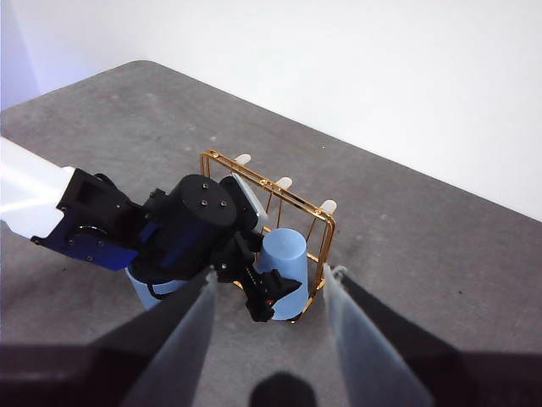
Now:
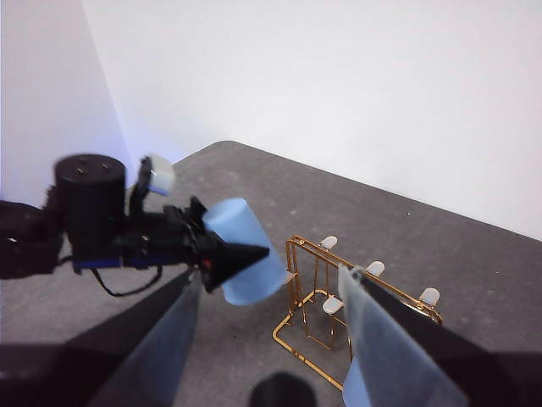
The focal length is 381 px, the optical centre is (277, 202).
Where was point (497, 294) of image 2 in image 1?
[389, 218]
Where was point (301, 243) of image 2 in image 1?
[216, 156]
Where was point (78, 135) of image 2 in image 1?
out of view
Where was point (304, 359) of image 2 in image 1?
hidden
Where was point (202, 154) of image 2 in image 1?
[117, 72]
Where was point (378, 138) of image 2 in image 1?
[301, 70]
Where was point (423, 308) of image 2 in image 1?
[320, 212]
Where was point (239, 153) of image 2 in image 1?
[159, 74]
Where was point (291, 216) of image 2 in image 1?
[211, 142]
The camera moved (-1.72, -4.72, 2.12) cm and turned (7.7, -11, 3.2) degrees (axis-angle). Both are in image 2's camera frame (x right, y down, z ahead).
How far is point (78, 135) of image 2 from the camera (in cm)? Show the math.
In image 1: out of view, so can't triangulate
Depth by eye ≈ 137.6 cm
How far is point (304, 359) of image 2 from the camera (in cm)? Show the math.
In image 1: hidden, so can't triangulate
Depth by eye ≈ 58.2 cm
